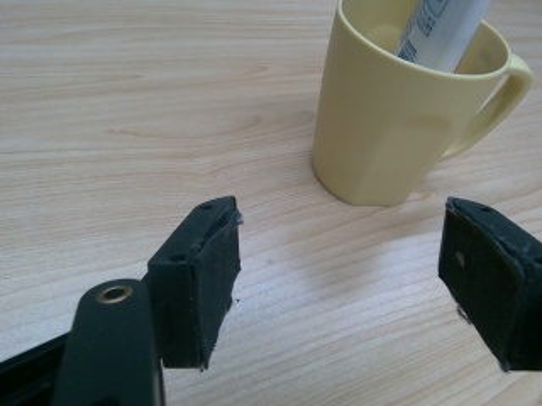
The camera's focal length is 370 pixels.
Query: From the camera's point of view, is the white packet located at (441, 29) more than 30 cm away?
Result: no
Query: Along the optical axis, what's the offset from the yellow ceramic mug located at (395, 119) to the surface at (285, 276)? (Unit: cm) Roughly is fine. Answer in a sentence.
Result: The surface at (285, 276) sits 3 cm further back.
Query: Estimate the camera's range to the surface at (265, 88). (Unit: cm) Roughly is fine. Tell me briefly.
Result: Estimated at 29 cm.
Query: How far back from the lens is the surface at (341, 66)? (Unit: cm) Roughly is fine. Tell me briefly.
Result: 17 cm.
Query: The surface at (210, 290): more than 20 cm from the lens or not?
Result: no
Query: In this image, is the surface at (375, 295) over 10 cm away from the camera?
Result: yes
Query: The surface at (480, 339) is how far from the camera? (Unit: cm) Roughly is fine. Tell me briefly.
Result: Close to 18 cm.
Query: Find the real distance, not the image one, between the yellow ceramic mug located at (395, 119) and the white packet located at (441, 29). (Unit: cm) Roughly is fine. Answer in a sentence.
Result: My estimate is 4 cm.
